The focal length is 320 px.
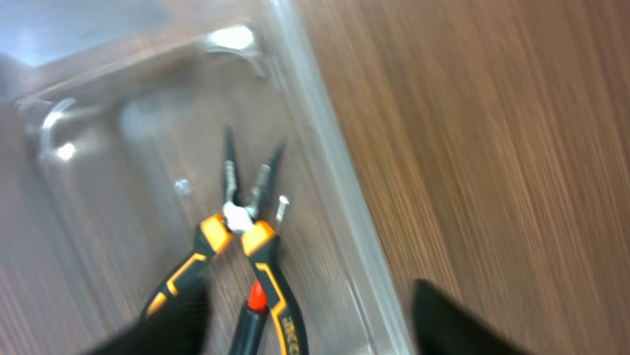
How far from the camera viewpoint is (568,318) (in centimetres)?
22.2

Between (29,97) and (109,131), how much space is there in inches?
2.08

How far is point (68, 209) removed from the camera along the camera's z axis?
0.666ft

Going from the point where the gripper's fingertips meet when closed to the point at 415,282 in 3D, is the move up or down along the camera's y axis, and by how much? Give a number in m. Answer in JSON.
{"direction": "down", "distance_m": 0.037}

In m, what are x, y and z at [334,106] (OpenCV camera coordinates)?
(0.014, -0.045, 0.204)

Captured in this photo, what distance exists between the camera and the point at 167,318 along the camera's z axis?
0.069 meters

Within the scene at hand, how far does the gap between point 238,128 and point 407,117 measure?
10.8cm

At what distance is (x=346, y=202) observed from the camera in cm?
20.8

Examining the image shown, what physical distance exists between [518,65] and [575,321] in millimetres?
182

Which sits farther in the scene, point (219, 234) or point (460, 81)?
point (460, 81)

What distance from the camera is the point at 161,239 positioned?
0.677 feet

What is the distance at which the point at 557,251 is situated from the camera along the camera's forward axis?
218mm

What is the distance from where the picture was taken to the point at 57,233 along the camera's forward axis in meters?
0.204

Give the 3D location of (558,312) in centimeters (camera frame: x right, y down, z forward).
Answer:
(17.3, 9.5, 22.1)

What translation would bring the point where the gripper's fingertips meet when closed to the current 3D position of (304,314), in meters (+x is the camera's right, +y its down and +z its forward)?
(-0.005, 0.057, 0.119)

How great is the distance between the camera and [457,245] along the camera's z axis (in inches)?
8.45

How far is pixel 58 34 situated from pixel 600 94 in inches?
13.72

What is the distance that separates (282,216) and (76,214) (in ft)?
0.434

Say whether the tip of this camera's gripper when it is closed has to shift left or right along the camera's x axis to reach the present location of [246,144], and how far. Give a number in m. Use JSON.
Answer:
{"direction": "left", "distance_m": 0.041}

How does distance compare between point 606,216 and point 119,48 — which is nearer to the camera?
point 119,48

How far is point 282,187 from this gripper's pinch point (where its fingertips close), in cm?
11.5

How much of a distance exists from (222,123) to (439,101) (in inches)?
5.49

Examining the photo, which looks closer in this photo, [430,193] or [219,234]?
[219,234]

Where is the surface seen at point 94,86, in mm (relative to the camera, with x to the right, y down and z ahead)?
(-135, -56, 197)

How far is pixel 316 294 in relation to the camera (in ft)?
0.697
